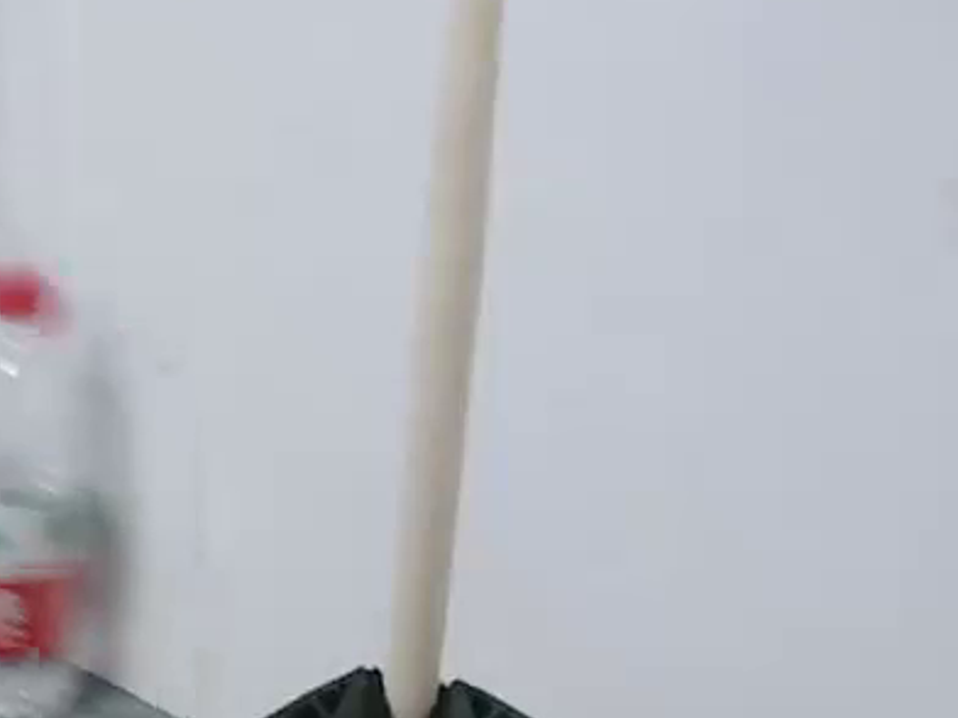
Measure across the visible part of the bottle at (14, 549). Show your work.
Actual span ≈ 24.6 cm
Endpoints: (12, 717), (20, 267)
Span in the image = √((20 - 12)² + (717 - 267)²) = 450 px
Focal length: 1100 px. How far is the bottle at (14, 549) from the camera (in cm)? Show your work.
Depth = focal length · actual span / span in the image = 1100 · 24.6 / 450 = 60.1 cm
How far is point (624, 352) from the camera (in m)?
0.496
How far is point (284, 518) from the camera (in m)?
0.600
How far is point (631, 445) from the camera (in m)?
0.505
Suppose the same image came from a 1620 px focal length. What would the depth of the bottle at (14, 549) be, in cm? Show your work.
Depth = focal length · actual span / span in the image = 1620 · 24.6 / 450 = 88.6 cm
